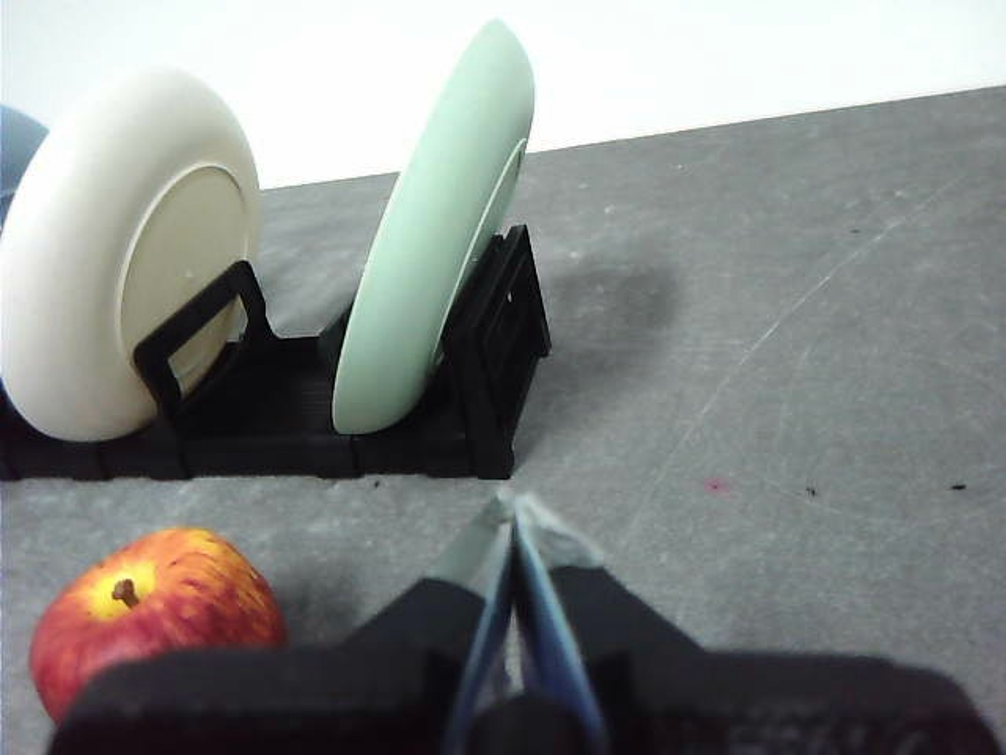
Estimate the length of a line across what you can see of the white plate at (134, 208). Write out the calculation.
Real size ≈ 17.9 cm
Edges: (18, 409), (211, 92)
Size in the image = √((211 - 18)² + (409 - 92)²) = 371 px
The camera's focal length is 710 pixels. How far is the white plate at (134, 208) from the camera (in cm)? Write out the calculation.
Distance from the camera = focal length · real size / size in the image = 710 · 17.9 / 371 = 34.3 cm
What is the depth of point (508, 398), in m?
0.355
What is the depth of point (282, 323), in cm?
53.0
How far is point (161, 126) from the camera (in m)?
0.320
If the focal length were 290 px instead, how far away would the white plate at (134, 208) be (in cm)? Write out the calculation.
Distance from the camera = focal length · real size / size in the image = 290 · 17.9 / 371 = 14.0 cm
